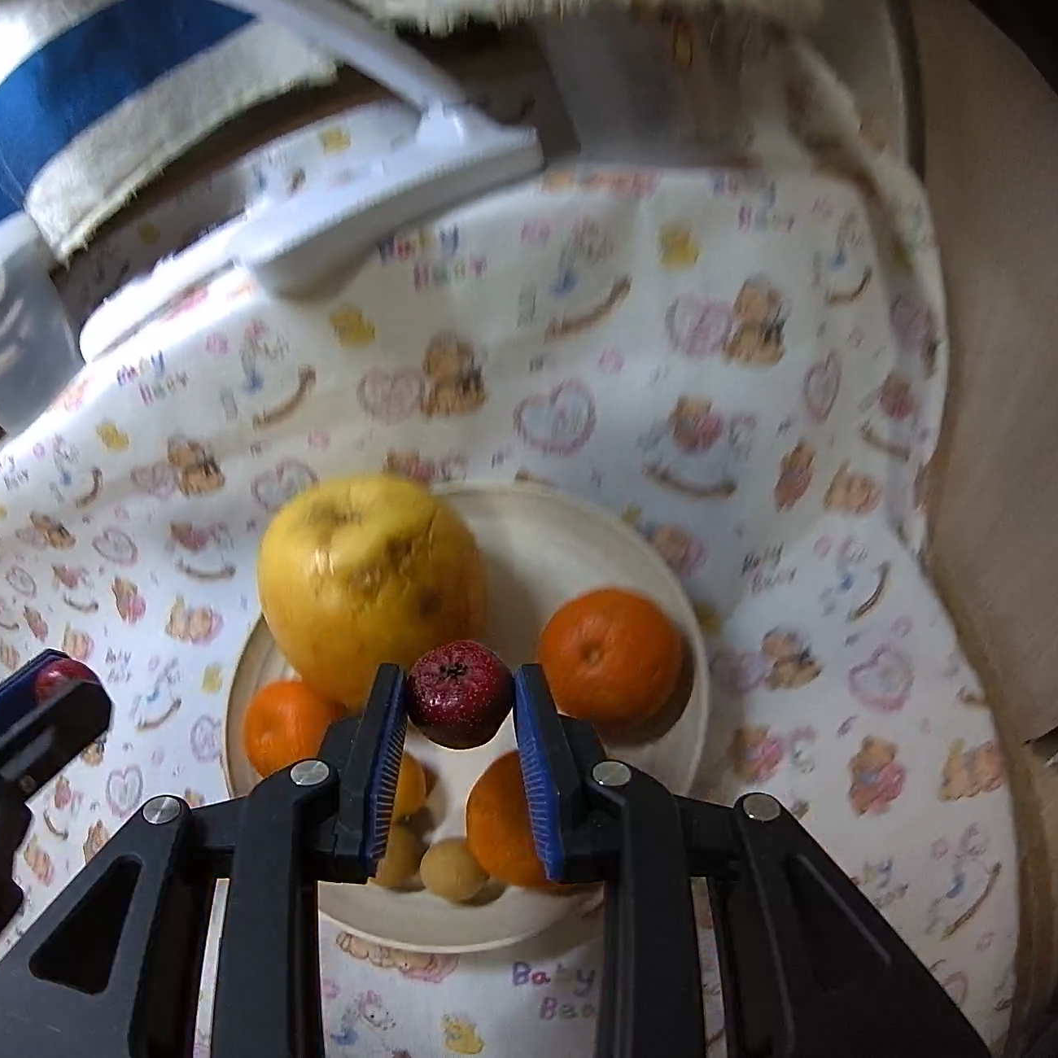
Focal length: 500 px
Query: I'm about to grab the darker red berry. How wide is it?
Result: approx. 2.6 cm
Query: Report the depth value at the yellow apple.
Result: approx. 15.2 cm
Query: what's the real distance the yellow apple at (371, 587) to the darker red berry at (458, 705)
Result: approx. 5.3 cm
